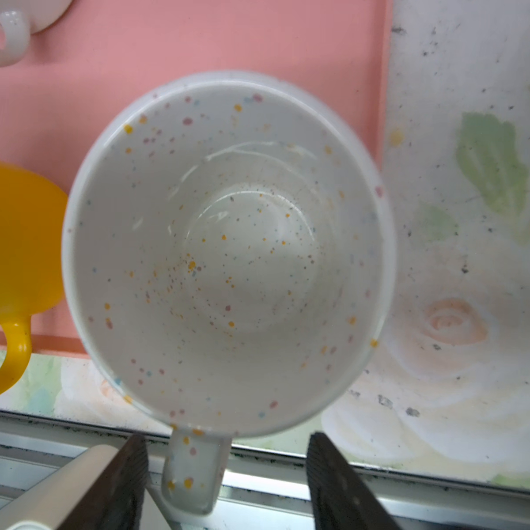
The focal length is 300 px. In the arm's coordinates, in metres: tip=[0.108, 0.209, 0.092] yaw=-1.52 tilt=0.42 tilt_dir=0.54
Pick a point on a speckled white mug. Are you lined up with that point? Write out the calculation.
Speckled white mug: at (231, 247)
Where the gripper would land: (223, 451)
Gap right in the image ~ -0.012 m (as if seen from straight overhead; perspective puts the point's pixel right of the landing spot)
Gap up in the image ~ 0.060 m
Image right, in the arm's axes = (cos(yaw), sin(yaw)) = (cos(-1.52), sin(-1.52)) = (0.051, -0.999)
Image up, in the arm's axes = (-sin(yaw), cos(yaw)) = (0.999, 0.051)
Move = gap right * image right + gap up * image up = -0.012 * (0.051, -0.999) + 0.060 * (0.999, 0.051) = (0.059, 0.015) m
Goal = tip + move = (0.108, 0.209) + (0.059, 0.015) = (0.167, 0.224) m
Distance to move = sqrt(0.059**2 + 0.015**2) = 0.061 m
Lined up (within 0.02 m)? 0.061 >= 0.02, so no
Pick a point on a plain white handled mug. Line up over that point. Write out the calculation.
Plain white handled mug: at (24, 19)
Where the gripper would land: (223, 451)
Gap right in the image ~ -0.123 m
Gap up in the image ~ 0.175 m
Image right, in the arm's axes = (cos(yaw), sin(yaw)) = (cos(-1.52), sin(-1.52)) = (0.051, -0.999)
Image up, in the arm's axes = (-sin(yaw), cos(yaw)) = (0.999, 0.051)
Move = gap right * image right + gap up * image up = -0.123 * (0.051, -0.999) + 0.175 * (0.999, 0.051) = (0.169, 0.132) m
Goal = tip + move = (0.108, 0.209) + (0.169, 0.132) = (0.277, 0.341) m
Distance to move = sqrt(0.169**2 + 0.132**2) = 0.214 m
Lined up to begin with (within 0.02 m)? 0.214 >= 0.02, so no
